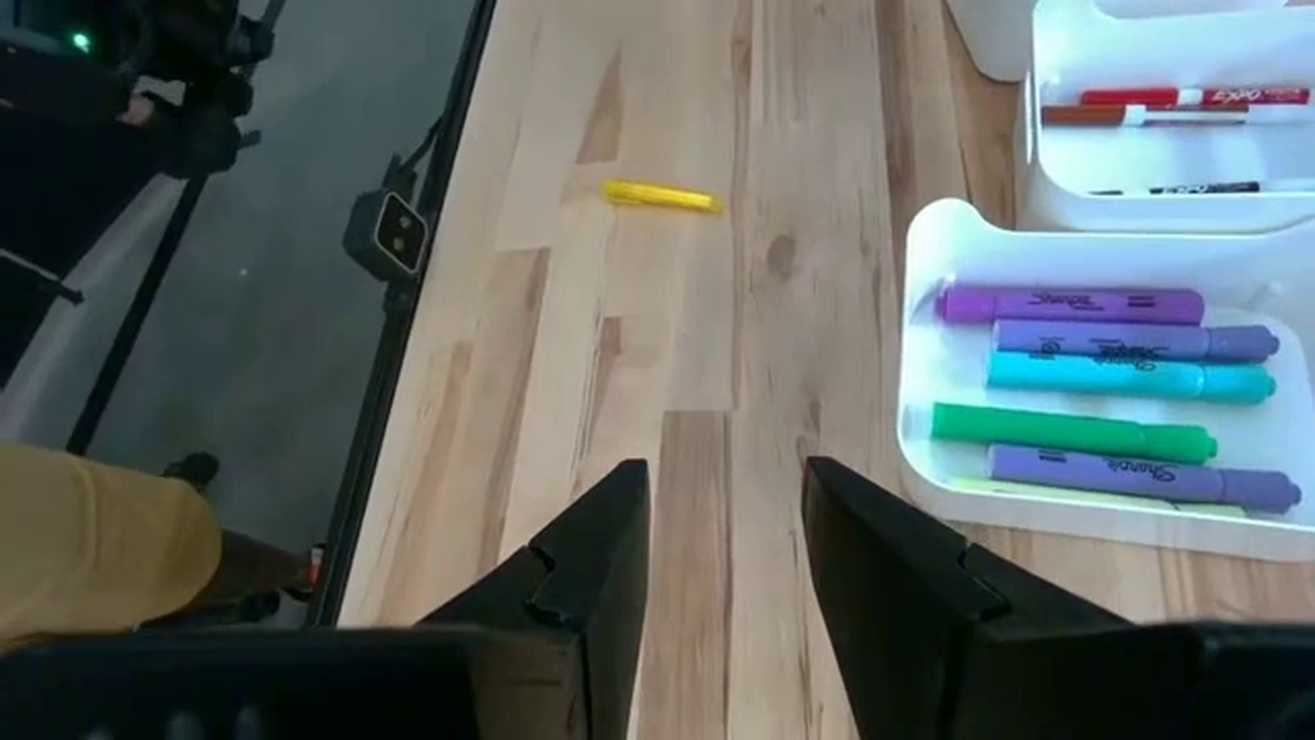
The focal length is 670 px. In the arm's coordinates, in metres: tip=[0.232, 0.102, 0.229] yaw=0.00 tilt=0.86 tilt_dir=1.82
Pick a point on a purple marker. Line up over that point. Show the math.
Purple marker: at (1188, 484)
Spot straight below the gripper: (834, 627)
Error right in the image ~ 0.158 m
Error up in the image ~ 0.053 m
Image right, in the arm's axes = (cos(yaw), sin(yaw)) = (cos(0.00), sin(0.00)) = (1.000, 0.000)
Image up, in the arm's axes = (-sin(yaw), cos(yaw)) = (0.000, 1.000)
Move = error right * image right + error up * image up = 0.158 * (1.000, 0.000) + 0.053 * (0.000, 1.000) = (0.158, 0.053) m
Target = tip + move = (0.232, 0.102) + (0.158, 0.053) = (0.390, 0.155) m
Length of the move = sqrt(0.158**2 + 0.053**2) = 0.167 m
Lined up already (within 0.02 m)? 0.167 >= 0.02, so no
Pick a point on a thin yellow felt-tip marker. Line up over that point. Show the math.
Thin yellow felt-tip marker: at (627, 194)
Spot straight below the gripper: (834, 627)
Error right in the image ~ -0.105 m
Error up in the image ~ 0.272 m
Image right, in the arm's axes = (cos(yaw), sin(yaw)) = (cos(0.00), sin(0.00)) = (1.000, 0.000)
Image up, in the arm's axes = (-sin(yaw), cos(yaw)) = (0.000, 1.000)
Move = error right * image right + error up * image up = -0.105 * (1.000, 0.000) + 0.272 * (0.000, 1.000) = (-0.105, 0.272) m
Target = tip + move = (0.232, 0.102) + (-0.105, 0.272) = (0.127, 0.374) m
Length of the move = sqrt((-0.105)**2 + 0.272**2) = 0.292 m
Lined up already (within 0.02 m)? 0.292 >= 0.02, so no
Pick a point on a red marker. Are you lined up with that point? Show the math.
Red marker: at (1124, 95)
Spot straight below the gripper: (834, 627)
Error right in the image ~ 0.194 m
Error up in the image ~ 0.279 m
Image right, in the arm's axes = (cos(yaw), sin(yaw)) = (cos(0.00), sin(0.00)) = (1.000, 0.000)
Image up, in the arm's axes = (-sin(yaw), cos(yaw)) = (0.000, 1.000)
Move = error right * image right + error up * image up = 0.194 * (1.000, 0.000) + 0.279 * (0.000, 1.000) = (0.194, 0.279) m
Target = tip + move = (0.232, 0.102) + (0.194, 0.279) = (0.426, 0.381) m
Length of the move = sqrt(0.194**2 + 0.279**2) = 0.340 m
Lined up (within 0.02 m)? 0.340 >= 0.02, so no
